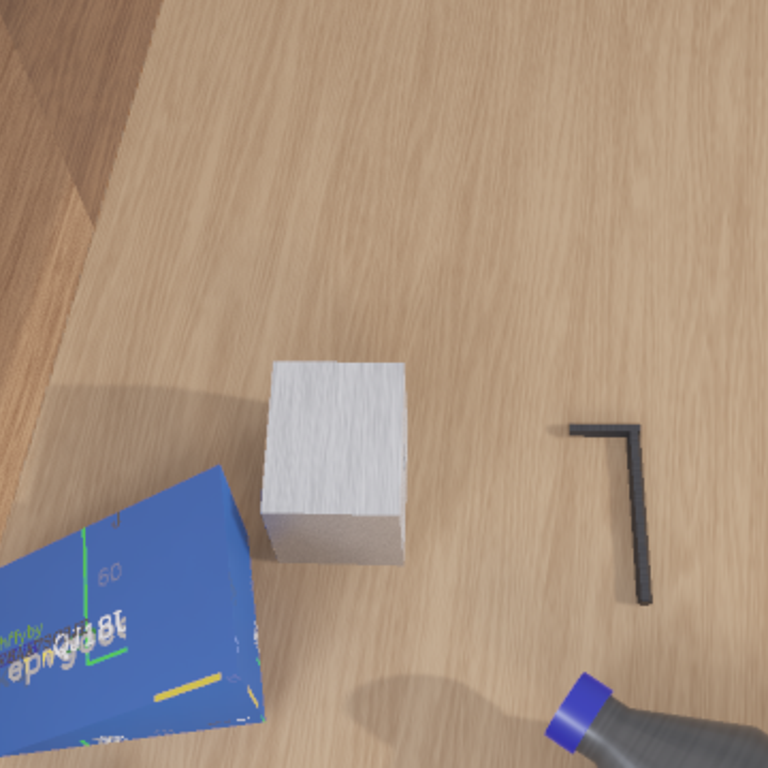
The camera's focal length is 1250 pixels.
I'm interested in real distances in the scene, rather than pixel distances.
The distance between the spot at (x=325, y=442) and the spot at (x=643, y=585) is 154 millimetres.
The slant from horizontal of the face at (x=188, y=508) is 34 deg.
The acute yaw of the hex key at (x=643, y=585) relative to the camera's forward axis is 6 deg.
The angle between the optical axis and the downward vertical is 28 deg.
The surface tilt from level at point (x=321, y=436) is 0 deg.
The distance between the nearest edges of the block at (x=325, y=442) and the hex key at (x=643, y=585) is 76 millimetres.
